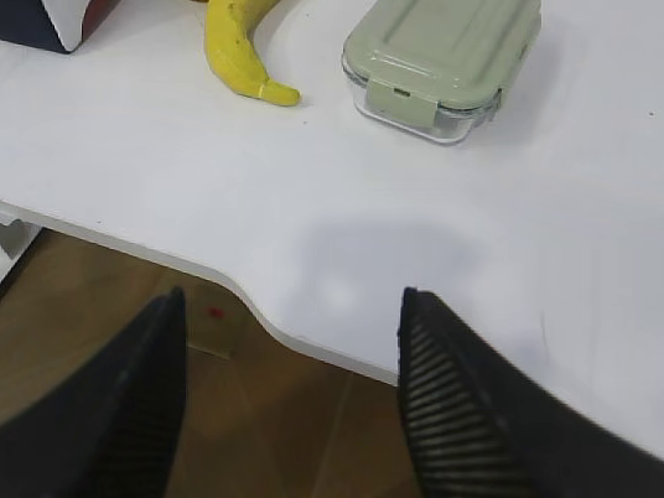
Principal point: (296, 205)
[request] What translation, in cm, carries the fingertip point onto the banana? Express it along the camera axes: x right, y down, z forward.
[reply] (-3.3, -16.9, 33.7)
